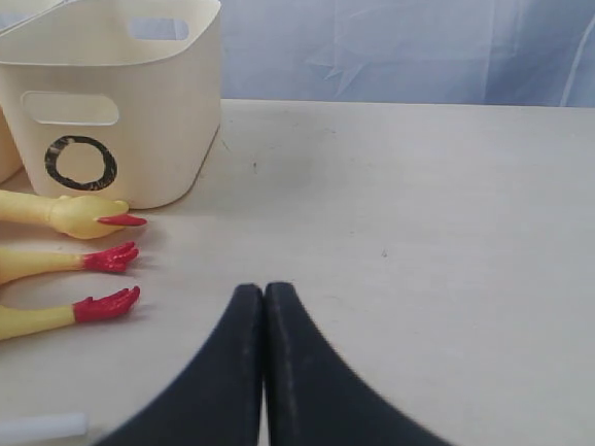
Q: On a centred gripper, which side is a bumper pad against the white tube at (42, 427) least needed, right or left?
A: right
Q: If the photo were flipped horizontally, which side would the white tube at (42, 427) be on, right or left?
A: right
